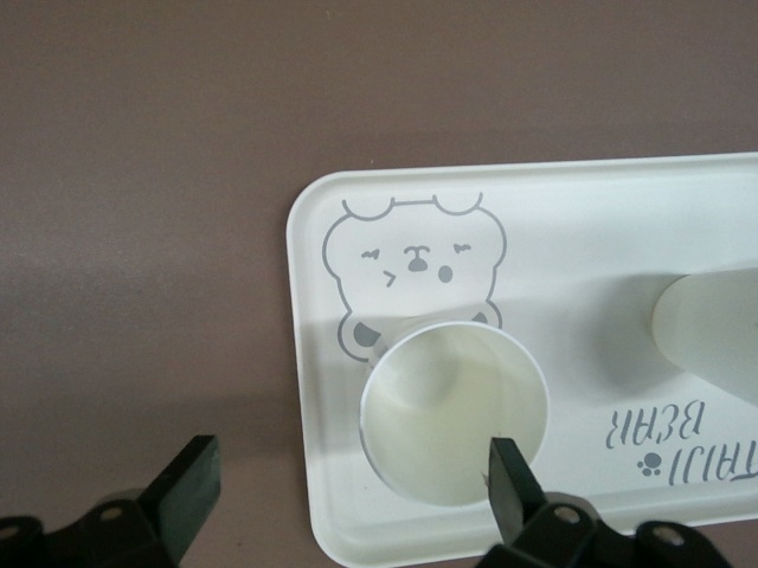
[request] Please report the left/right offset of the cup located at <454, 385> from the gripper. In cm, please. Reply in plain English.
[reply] For the fingers to line up with the cup located at <454, 385>, the hand should shift 5.1 cm right.
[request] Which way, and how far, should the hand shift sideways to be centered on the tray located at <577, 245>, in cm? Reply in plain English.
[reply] The side-to-side move that centers the gripper on the tray located at <577, 245> is 12.3 cm right.
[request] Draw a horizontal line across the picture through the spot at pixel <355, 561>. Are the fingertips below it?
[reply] No.
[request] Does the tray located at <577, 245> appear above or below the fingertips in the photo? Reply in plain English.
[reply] The tray located at <577, 245> appears above the fingertips in the photo.
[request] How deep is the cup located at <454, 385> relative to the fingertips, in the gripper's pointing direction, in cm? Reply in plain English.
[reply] The remaining forward travel before the fingers are even with the cup located at <454, 385> is 10.0 cm.
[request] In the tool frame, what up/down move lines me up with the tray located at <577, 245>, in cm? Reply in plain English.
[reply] For the arm to point straight at the tray located at <577, 245>, its up/down shift in the gripper frame is 7.8 cm up.
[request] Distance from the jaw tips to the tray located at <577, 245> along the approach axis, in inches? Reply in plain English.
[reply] The approach depth from the fingertips to the tray located at <577, 245> is about 4.3 in.
